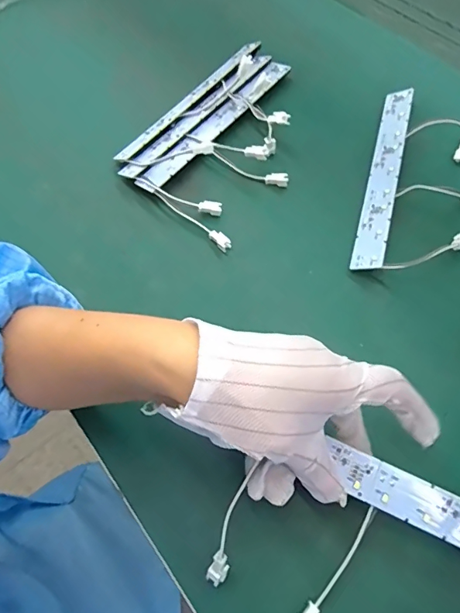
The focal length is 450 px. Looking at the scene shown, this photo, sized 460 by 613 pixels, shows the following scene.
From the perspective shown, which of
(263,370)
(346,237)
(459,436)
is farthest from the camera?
(346,237)

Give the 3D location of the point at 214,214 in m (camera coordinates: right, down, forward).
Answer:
(-0.013, -0.077, 0.372)

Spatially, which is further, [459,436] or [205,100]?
[205,100]

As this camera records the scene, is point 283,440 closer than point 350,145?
Yes

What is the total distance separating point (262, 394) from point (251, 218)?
7.85 inches

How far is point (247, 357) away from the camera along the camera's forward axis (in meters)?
0.217

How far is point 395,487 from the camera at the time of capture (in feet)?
0.840

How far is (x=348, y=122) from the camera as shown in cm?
40.9

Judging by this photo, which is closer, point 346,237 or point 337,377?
point 337,377

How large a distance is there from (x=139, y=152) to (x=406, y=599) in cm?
37.6

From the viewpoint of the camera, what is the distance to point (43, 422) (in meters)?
1.020

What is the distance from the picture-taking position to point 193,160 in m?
0.389

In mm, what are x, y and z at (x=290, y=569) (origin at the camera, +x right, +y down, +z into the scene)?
(36, 154, 267)

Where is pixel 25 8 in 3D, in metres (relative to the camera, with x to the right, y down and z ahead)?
(-0.239, -0.349, 0.512)

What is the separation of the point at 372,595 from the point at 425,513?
0.055 m

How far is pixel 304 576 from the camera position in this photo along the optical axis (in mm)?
262

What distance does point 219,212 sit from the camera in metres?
0.373

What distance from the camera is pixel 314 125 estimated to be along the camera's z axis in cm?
41.2

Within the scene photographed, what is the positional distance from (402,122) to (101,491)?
0.464m

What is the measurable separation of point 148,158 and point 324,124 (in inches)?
6.53

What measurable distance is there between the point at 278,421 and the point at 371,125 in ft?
1.010

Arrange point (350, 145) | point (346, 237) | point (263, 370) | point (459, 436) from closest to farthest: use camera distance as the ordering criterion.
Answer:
1. point (263, 370)
2. point (459, 436)
3. point (346, 237)
4. point (350, 145)

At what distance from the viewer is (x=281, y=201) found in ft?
1.254
